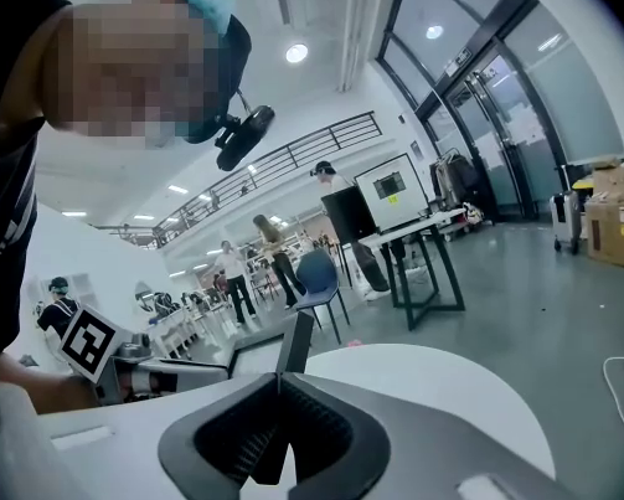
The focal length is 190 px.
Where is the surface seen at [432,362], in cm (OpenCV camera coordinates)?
(21.5, 18.3, 26.7)

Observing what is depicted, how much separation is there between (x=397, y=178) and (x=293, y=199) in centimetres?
445.7

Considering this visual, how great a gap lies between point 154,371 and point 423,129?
5463 mm

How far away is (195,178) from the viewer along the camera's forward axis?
19.353 ft

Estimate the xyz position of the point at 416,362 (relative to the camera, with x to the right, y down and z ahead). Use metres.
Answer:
(0.192, 0.190, 0.282)

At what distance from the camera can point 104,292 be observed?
1724mm

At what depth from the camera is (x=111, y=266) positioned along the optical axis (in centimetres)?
204.6

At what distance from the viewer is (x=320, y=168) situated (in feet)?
7.51

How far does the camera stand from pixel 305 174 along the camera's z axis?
5023 millimetres

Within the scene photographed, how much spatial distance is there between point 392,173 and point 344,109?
518.8cm

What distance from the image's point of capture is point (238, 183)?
17.701 feet

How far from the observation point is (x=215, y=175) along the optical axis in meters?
5.88

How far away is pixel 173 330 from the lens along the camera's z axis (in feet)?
8.21

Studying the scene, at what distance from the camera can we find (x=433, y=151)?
12.667 feet

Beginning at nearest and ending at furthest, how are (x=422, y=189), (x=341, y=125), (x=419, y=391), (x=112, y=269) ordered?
(x=419, y=391) < (x=422, y=189) < (x=112, y=269) < (x=341, y=125)

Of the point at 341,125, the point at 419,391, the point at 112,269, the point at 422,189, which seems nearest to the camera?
the point at 419,391

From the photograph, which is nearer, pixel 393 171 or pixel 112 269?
pixel 393 171

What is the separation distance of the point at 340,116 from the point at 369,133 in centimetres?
95.0

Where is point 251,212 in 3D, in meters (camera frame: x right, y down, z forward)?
(-1.722, -1.110, 5.228)

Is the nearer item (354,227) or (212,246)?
(354,227)

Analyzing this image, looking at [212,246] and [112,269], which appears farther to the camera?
[212,246]

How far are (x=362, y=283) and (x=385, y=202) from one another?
1.82 m

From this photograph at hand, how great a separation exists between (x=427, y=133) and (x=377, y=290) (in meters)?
4.02
